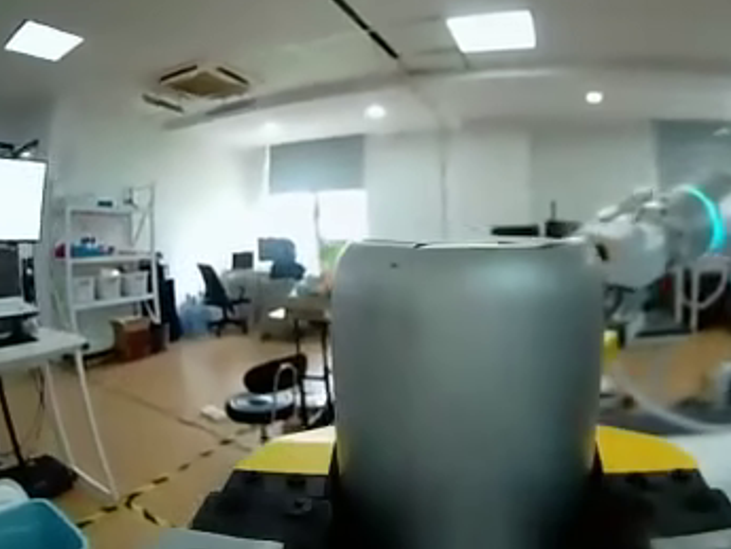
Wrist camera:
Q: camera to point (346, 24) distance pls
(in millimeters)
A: 2898 mm
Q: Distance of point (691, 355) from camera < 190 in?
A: Yes
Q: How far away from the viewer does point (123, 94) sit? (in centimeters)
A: 392.6 cm
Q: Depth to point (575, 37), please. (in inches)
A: 111.7 in
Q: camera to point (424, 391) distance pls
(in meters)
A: 0.069 m
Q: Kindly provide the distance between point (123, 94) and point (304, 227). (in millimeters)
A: 2863 mm
